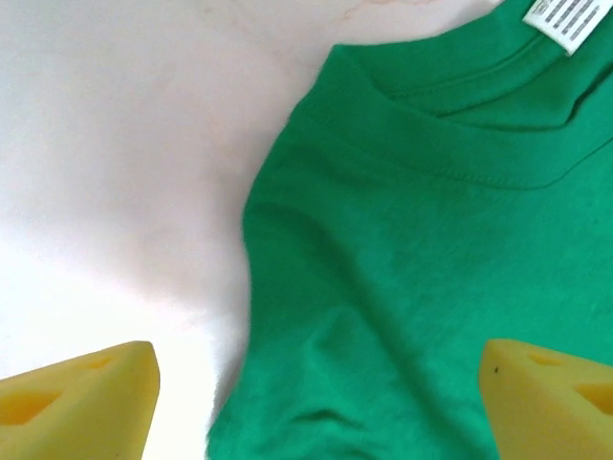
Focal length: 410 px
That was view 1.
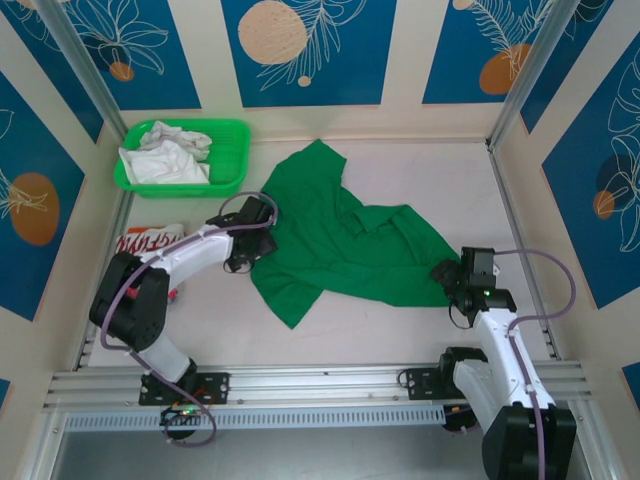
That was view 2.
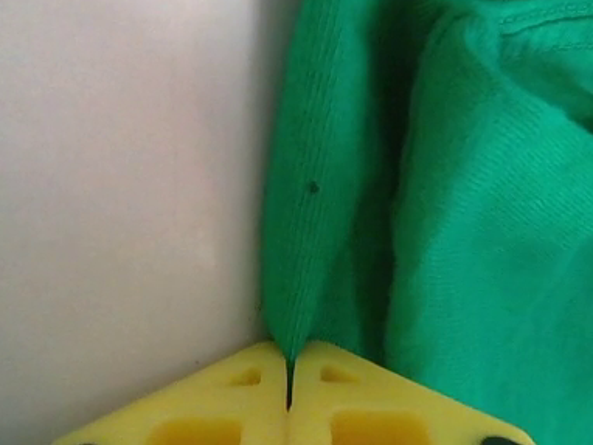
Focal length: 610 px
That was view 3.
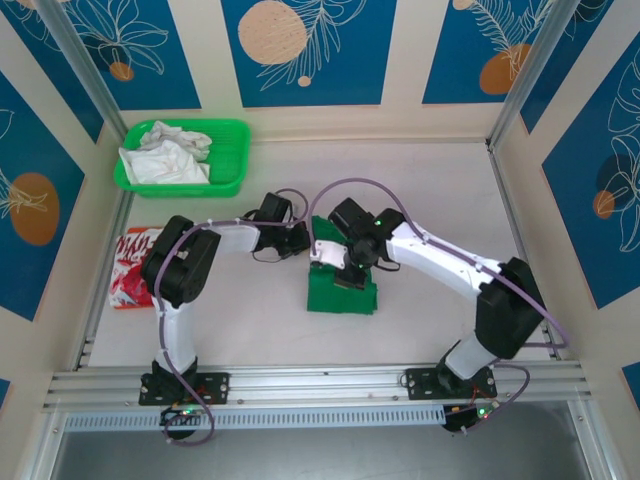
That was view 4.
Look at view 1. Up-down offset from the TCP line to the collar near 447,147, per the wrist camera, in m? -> 0.031 m up in the wrist view.
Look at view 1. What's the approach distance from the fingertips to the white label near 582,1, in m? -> 0.091 m in the pointing direction.
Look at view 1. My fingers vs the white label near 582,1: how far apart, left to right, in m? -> I'd say 0.092 m right.
